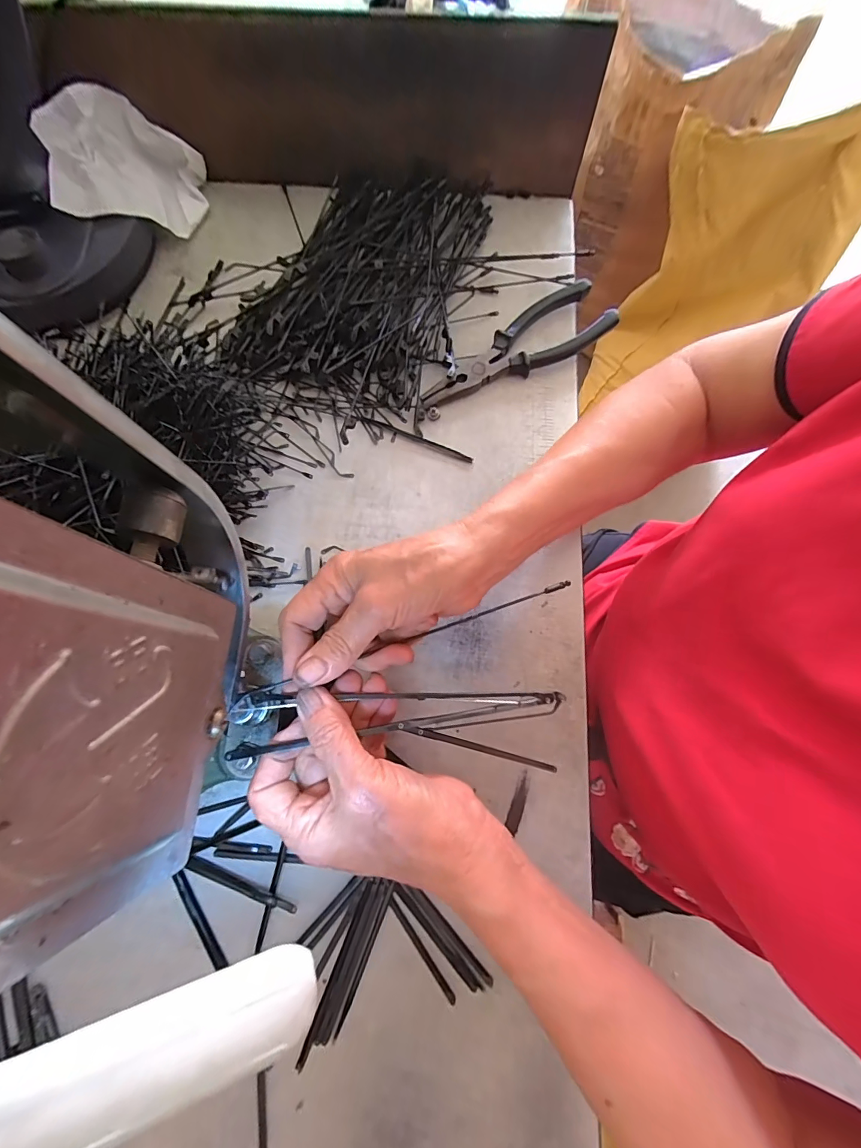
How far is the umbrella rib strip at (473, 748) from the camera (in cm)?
24.2
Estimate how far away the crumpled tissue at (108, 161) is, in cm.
37.8
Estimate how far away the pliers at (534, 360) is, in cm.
35.8
